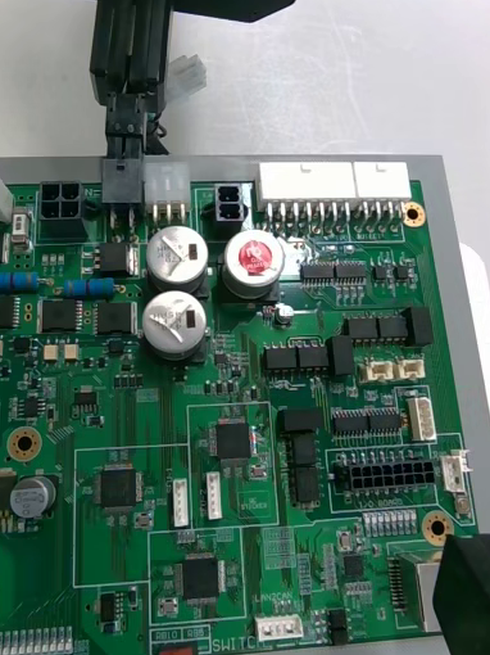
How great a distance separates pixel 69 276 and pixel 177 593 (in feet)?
0.315

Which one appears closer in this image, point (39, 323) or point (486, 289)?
point (39, 323)

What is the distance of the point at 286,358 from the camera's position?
0.152 m

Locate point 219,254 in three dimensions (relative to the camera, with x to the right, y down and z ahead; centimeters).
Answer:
(-0.8, -2.3, 15.8)

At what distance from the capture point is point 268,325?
0.519 feet

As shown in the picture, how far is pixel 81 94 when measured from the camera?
13.32 inches

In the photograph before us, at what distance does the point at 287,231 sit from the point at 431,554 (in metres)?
0.104

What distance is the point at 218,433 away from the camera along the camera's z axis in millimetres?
148

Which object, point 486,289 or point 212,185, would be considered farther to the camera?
point 486,289

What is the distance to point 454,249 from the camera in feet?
0.566

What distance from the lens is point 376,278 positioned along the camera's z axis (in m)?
0.164

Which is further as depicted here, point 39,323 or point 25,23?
point 25,23

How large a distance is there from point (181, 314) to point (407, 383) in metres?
0.074

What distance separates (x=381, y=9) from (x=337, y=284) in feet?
1.107

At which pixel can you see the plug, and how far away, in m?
[121, 177], 0.149 m

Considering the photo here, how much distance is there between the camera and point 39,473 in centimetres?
14.1

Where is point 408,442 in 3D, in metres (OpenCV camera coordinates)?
(0.049, 0.034, 0.155)

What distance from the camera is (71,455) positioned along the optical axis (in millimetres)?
142
